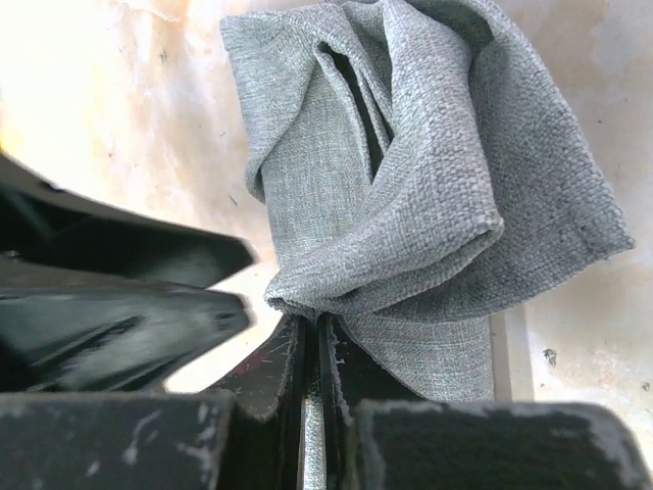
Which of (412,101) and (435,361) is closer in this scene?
(412,101)

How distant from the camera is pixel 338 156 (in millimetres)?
163

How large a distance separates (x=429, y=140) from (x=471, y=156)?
0.40 inches

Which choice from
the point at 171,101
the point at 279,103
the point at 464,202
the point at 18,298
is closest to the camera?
the point at 464,202

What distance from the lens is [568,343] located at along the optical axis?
0.135 meters

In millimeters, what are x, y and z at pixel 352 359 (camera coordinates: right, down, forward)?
(5, 24, 93)

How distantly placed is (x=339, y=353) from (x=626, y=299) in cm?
8.5

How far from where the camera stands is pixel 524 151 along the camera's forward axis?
0.362 feet

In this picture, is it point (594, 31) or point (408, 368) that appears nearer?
point (594, 31)

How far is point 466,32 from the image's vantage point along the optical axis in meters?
0.122

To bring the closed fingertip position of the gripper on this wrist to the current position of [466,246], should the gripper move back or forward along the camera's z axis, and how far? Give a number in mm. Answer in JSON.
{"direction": "back", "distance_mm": 46}

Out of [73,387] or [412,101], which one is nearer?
[412,101]

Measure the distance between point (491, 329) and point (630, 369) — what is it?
0.041 m

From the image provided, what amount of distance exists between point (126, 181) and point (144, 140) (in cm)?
4.4

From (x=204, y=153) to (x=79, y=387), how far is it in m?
0.129

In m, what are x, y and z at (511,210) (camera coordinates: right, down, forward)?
(0.048, -0.009, 0.115)

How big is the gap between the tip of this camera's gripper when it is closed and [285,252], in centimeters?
4.5

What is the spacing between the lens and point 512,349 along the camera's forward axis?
0.148m

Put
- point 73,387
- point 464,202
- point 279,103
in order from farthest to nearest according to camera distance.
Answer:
1. point 279,103
2. point 73,387
3. point 464,202

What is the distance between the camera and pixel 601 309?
127 mm

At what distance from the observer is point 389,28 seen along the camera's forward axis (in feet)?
0.402

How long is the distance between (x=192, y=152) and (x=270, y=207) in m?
0.075

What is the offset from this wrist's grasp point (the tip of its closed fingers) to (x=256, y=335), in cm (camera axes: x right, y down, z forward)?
(-3.6, 2.9, 9.8)

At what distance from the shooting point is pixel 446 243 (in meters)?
0.100

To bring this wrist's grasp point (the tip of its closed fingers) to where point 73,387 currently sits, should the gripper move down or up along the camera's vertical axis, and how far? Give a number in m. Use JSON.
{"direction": "down", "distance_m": 0.025}

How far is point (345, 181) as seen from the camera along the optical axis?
0.164 meters

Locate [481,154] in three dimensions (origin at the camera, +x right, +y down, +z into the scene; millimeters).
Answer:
(35, -21, 101)
